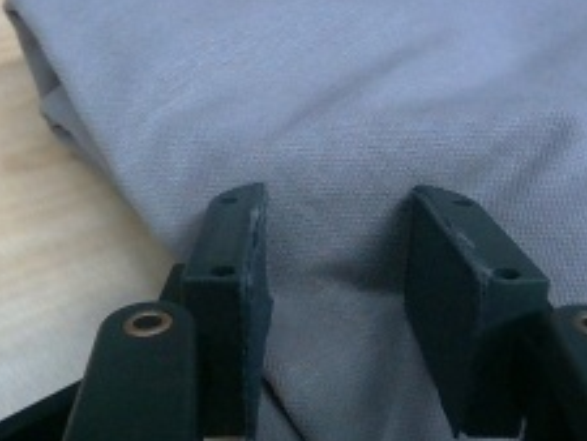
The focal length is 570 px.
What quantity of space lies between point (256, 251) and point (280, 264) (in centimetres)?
1.8

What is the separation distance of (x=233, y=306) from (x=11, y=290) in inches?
2.89

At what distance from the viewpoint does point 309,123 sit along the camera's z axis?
0.11 meters

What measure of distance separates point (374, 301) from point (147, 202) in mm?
47

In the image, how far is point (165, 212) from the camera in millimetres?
105

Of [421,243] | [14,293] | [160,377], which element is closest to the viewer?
[160,377]

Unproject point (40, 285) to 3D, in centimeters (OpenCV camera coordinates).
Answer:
(-5.6, 1.5, 12.5)

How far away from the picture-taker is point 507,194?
112mm

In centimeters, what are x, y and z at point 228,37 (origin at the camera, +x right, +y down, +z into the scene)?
(-1.5, -4.3, 13.3)

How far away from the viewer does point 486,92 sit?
0.13 meters

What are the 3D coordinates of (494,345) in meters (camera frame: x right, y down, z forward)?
(0.027, 0.017, 0.076)

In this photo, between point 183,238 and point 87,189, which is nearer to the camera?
point 183,238

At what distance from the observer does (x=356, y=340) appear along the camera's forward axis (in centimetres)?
10.2

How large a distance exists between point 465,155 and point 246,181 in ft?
0.14

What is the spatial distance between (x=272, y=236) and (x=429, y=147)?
3.5cm

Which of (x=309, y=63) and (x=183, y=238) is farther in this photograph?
(x=309, y=63)

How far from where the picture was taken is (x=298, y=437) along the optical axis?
0.10m

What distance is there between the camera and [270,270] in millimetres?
106

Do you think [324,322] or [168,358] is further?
[324,322]

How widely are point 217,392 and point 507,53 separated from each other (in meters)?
0.12

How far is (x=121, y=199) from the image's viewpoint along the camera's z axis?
0.14m

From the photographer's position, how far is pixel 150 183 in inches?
4.26

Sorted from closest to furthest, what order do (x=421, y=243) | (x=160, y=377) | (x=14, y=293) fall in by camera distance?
(x=160, y=377), (x=421, y=243), (x=14, y=293)
